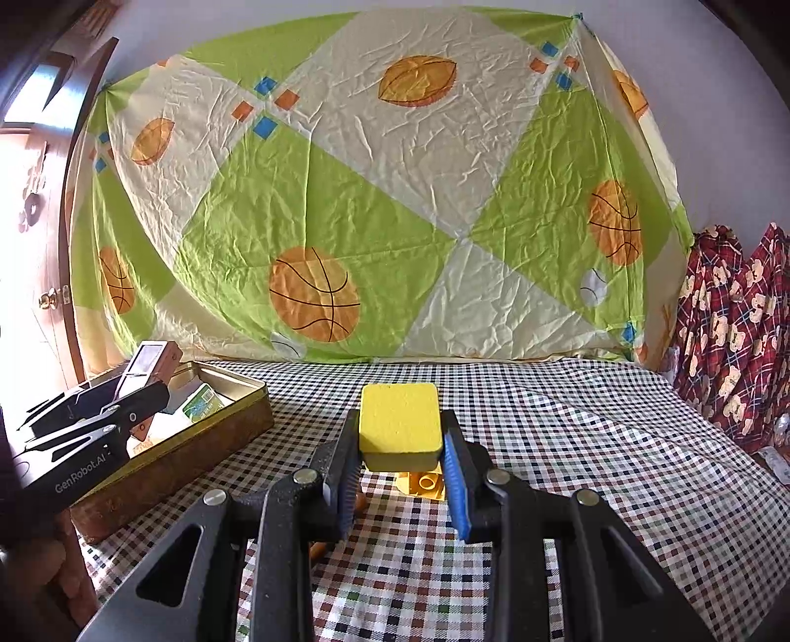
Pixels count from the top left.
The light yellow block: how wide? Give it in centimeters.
about 2.9 cm
